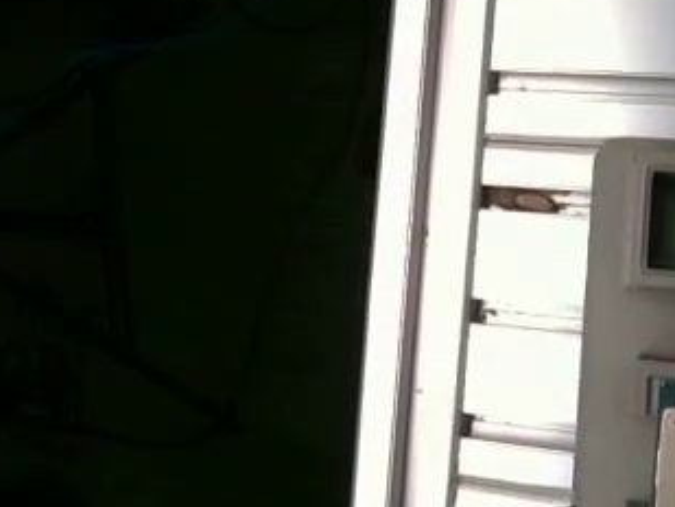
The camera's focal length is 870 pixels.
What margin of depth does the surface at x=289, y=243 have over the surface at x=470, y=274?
About 90.4 cm

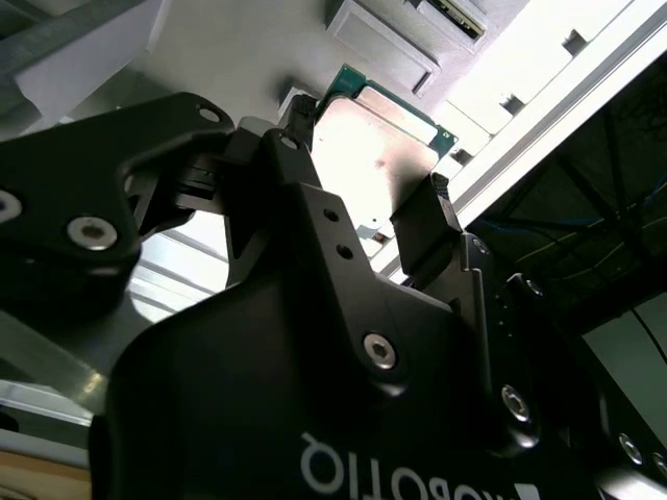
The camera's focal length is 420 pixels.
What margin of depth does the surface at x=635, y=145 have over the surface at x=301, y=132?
About 101.8 cm

